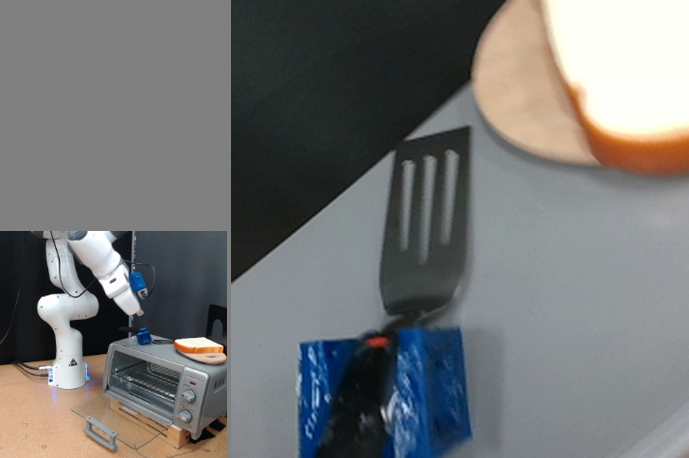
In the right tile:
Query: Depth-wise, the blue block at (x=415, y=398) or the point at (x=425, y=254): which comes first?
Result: The blue block at (x=415, y=398).
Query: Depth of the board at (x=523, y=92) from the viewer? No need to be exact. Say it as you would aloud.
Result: Twenty-eight centimetres.
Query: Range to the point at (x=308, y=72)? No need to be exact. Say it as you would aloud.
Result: Forty-six centimetres.
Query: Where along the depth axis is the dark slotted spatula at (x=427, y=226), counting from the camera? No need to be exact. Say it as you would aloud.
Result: Twenty-nine centimetres.
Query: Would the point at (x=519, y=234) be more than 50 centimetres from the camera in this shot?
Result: No.
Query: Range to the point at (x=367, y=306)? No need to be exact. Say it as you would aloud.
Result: Twenty-eight centimetres.
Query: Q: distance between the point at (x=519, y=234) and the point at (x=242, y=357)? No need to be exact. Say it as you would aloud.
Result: Fourteen centimetres.
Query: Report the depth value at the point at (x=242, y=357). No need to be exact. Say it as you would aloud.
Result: Thirty centimetres.
